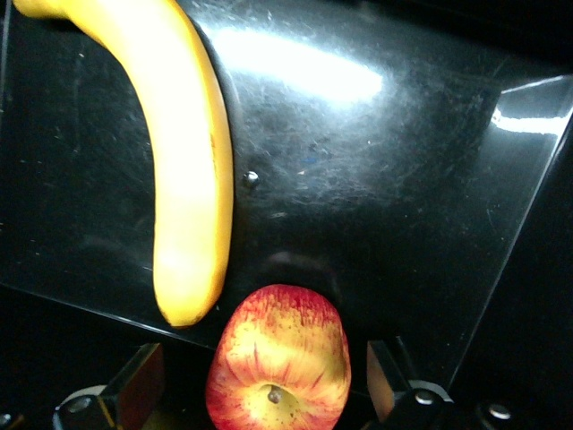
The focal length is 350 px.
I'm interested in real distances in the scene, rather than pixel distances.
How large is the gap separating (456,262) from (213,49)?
176 mm

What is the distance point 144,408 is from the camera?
13.0 cm

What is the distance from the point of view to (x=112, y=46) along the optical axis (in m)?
0.153

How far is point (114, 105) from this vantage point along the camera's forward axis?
19.2cm

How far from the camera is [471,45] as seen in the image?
0.564 ft

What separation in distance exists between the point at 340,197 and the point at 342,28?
8.7cm

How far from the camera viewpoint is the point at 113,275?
8.37 inches

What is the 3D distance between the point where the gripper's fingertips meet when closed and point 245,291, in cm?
5.0

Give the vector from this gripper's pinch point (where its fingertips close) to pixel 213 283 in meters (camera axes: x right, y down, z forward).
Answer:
(-0.028, -0.029, 0.012)

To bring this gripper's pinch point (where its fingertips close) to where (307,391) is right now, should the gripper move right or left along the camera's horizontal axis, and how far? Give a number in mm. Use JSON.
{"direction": "right", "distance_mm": 18}

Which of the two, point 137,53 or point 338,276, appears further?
point 338,276

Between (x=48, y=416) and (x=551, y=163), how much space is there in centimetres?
26.8

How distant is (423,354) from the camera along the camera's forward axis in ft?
0.680

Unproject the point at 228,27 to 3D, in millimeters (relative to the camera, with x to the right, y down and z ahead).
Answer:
(-31, -99, 179)

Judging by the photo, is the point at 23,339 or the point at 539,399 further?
the point at 23,339

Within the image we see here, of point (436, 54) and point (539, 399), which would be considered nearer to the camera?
point (539, 399)

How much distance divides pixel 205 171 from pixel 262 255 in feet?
0.216

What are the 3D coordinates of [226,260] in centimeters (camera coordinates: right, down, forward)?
(-3.3, 2.1, 18.0)

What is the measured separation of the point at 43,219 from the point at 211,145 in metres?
0.131

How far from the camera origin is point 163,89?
150 millimetres

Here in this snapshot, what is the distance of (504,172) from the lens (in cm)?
18.3

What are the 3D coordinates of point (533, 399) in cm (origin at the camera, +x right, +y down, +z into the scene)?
(11.1, 8.2, 15.6)

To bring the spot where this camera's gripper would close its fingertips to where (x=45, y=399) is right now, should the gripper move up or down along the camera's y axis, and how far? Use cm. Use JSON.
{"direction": "down", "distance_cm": 1.9}

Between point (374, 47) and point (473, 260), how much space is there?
0.415 feet

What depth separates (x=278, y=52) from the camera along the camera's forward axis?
0.179m

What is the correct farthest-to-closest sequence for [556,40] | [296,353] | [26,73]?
[26,73]
[556,40]
[296,353]

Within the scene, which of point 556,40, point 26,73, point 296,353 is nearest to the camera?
point 296,353
